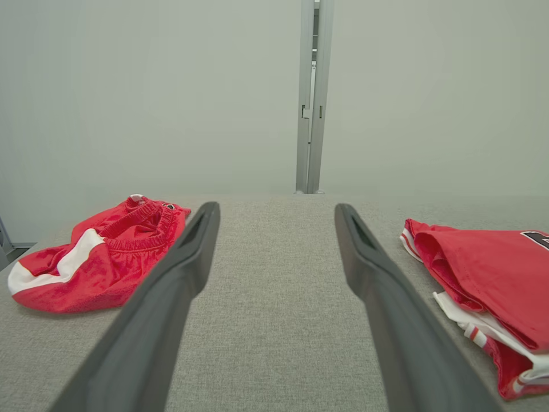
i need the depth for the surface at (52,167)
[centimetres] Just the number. 82.2
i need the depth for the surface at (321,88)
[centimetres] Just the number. 76.1
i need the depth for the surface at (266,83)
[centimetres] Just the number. 74.9
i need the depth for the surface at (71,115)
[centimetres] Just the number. 75.8
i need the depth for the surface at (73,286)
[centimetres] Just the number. 28.5
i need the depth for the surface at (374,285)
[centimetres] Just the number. 7.9
